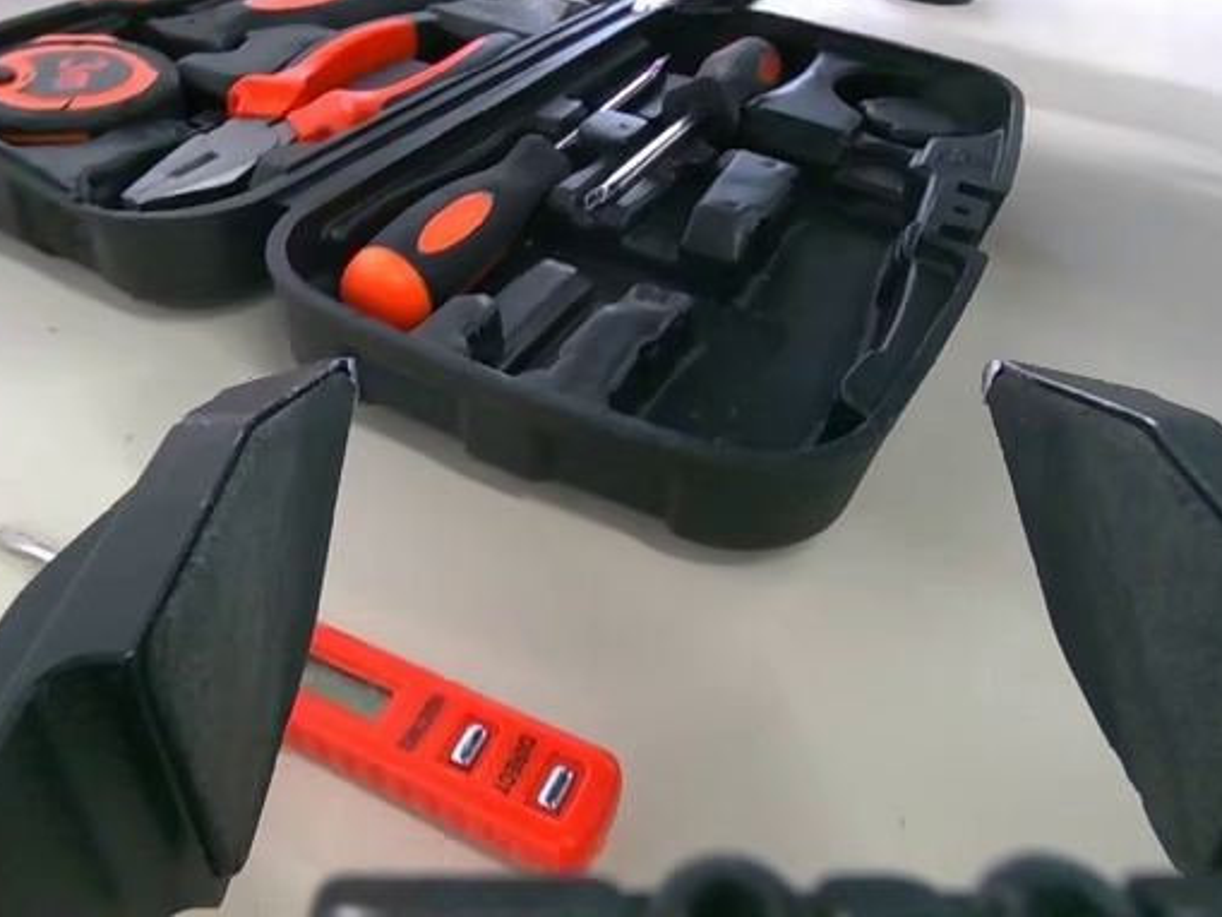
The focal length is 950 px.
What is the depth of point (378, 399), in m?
0.198
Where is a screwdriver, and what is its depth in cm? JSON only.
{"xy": [440, 246], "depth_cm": 21.5}
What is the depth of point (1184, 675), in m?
0.069
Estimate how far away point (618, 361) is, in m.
0.189
